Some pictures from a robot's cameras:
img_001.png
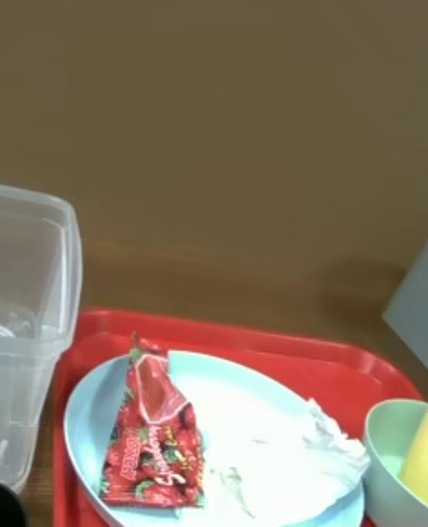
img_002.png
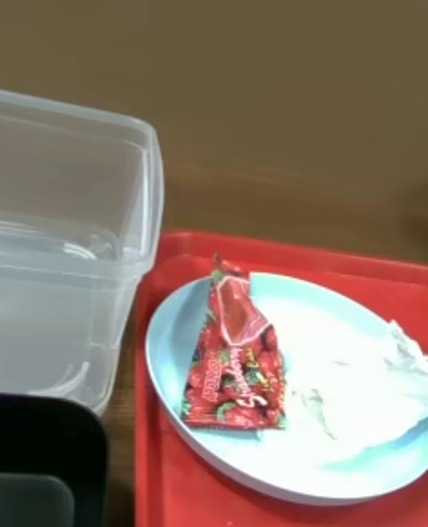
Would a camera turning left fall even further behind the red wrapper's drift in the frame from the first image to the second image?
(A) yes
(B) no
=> A
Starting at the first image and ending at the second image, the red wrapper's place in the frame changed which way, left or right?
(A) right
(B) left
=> A
